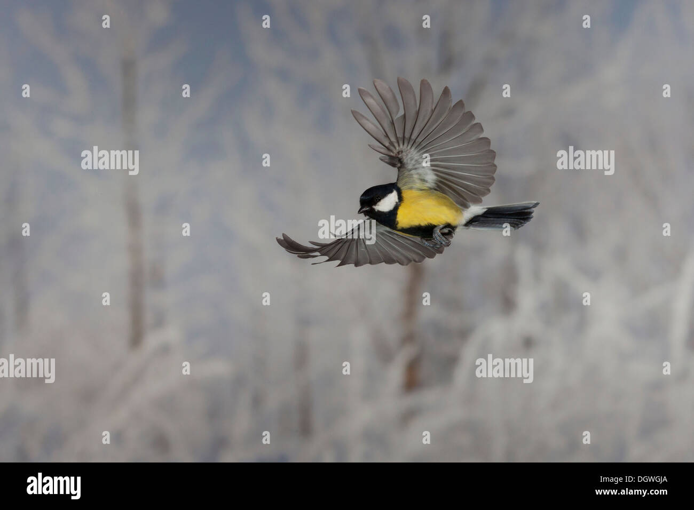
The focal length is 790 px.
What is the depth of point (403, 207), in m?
0.594
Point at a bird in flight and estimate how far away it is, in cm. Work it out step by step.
Pixel: (420, 182)
Opposite edges: (361, 265), (467, 111)
Apparent size = sqrt((467 - 361)^2 + (265 - 111)^2) = 187 px
Real size ≈ 14.0 cm
Depth = focal length * real size / apparent size = 790 * 14.0 / 187 = 59.1 cm
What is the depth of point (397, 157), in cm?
58.5
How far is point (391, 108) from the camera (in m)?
0.560
